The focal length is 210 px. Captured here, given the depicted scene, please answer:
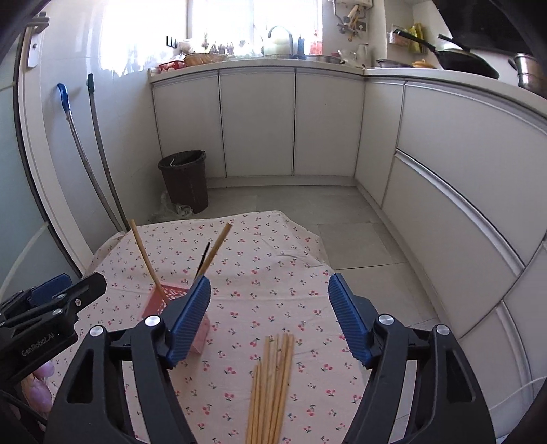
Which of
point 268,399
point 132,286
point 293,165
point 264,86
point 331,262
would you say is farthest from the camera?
point 293,165

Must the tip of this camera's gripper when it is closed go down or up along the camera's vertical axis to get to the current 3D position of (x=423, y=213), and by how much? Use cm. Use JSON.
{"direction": "up", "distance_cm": 8.1}

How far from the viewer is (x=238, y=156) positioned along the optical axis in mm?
1166

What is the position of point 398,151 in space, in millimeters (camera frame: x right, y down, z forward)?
(554, -320, 749)

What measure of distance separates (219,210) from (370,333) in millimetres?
1099

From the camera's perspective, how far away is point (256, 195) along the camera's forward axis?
1.24 meters

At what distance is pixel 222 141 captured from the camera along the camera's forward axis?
3.619 feet

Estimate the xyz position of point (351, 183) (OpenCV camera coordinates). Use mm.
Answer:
(539, -277, 1293)

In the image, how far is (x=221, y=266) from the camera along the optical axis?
44.0 cm

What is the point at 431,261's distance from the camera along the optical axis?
0.58 metres

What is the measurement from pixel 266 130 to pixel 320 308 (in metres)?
0.99

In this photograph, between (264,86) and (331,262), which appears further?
(264,86)

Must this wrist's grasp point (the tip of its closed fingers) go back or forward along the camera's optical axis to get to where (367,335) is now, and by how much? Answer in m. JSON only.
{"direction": "back", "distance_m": 0.061}

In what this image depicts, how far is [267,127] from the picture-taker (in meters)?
1.07

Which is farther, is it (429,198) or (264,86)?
(264,86)

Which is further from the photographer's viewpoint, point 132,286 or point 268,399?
point 132,286

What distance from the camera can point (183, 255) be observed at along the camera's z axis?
0.47 m

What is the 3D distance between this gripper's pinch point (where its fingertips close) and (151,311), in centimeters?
23.5

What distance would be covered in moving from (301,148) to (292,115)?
199mm

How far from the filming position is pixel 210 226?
0.55 meters

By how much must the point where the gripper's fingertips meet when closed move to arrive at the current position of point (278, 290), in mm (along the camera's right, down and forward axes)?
(15, 90, 269)

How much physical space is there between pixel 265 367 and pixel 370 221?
37.26 inches

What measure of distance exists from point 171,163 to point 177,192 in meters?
0.18

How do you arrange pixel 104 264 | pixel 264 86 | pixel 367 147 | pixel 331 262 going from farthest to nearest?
1. pixel 367 147
2. pixel 264 86
3. pixel 331 262
4. pixel 104 264

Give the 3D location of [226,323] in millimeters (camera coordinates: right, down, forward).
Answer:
(-76, 173, 339)

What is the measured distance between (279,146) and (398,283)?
92.7cm

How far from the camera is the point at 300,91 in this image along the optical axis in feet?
3.10
